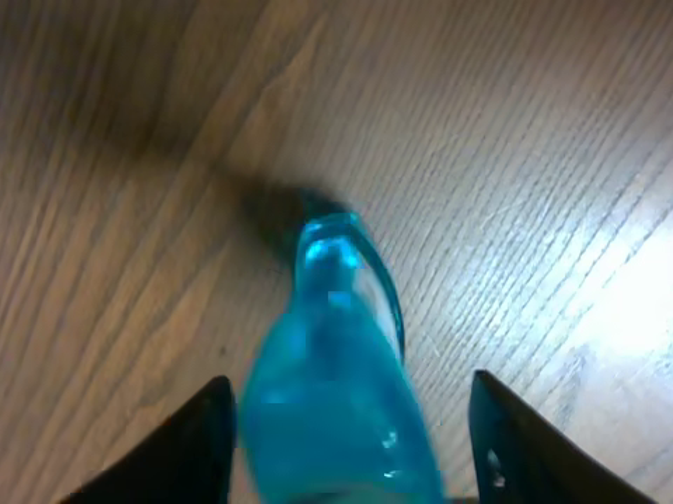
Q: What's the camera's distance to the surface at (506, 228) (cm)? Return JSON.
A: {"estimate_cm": 21.0}
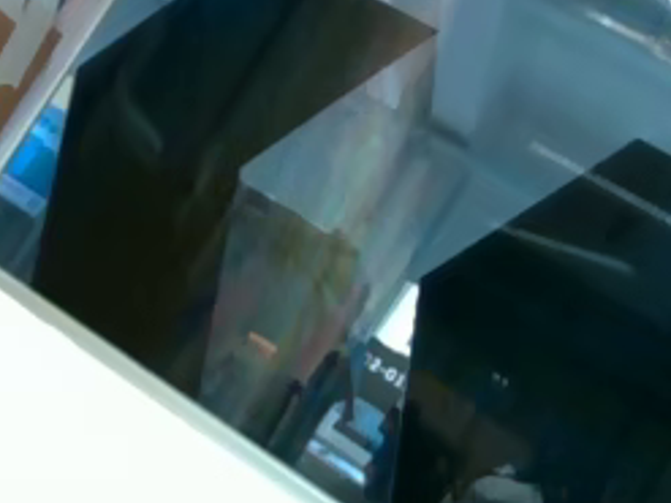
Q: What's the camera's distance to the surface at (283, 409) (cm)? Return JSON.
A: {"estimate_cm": 82.7}
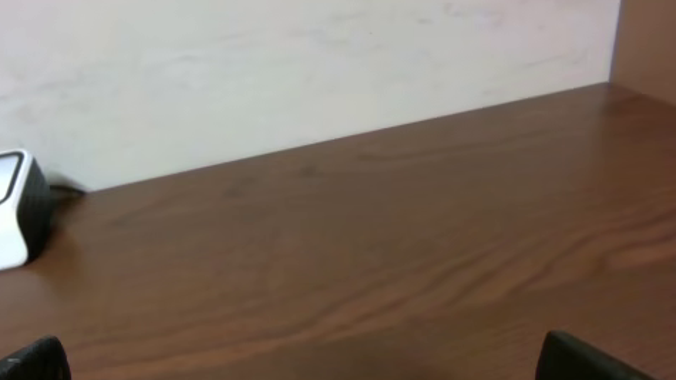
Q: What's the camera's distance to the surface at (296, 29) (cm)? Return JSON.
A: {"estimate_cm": 55.3}
